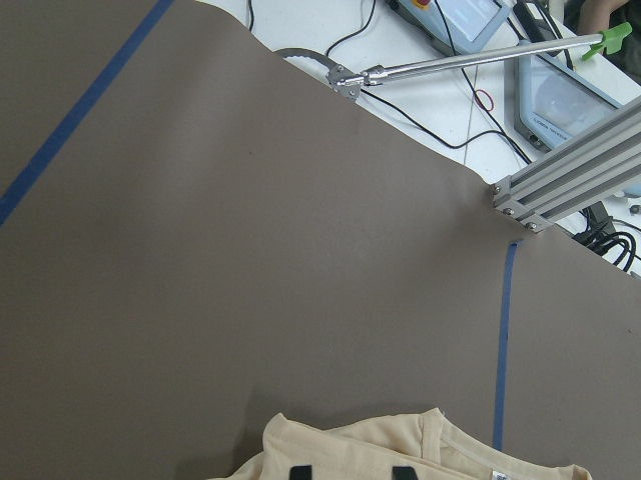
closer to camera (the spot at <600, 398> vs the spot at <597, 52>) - The spot at <600, 398>.
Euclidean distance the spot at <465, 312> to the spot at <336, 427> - 17 cm.
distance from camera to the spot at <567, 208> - 46 cm.
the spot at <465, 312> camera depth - 42 cm.
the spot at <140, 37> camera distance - 37 cm.
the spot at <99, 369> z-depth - 27 cm.
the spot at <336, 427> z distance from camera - 33 cm.
